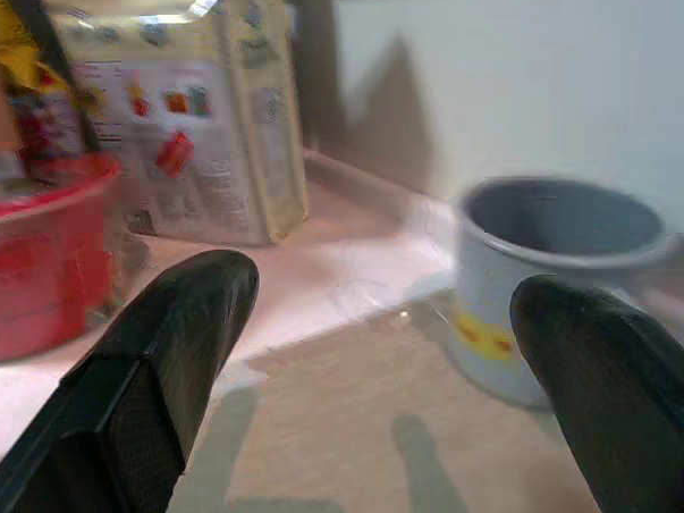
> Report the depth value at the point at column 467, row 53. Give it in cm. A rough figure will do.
28
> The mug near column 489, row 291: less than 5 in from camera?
no
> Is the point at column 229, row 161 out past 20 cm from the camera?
yes
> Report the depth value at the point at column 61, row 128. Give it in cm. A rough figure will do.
32
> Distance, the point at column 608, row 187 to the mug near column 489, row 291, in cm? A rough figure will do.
8
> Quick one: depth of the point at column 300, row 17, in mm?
423
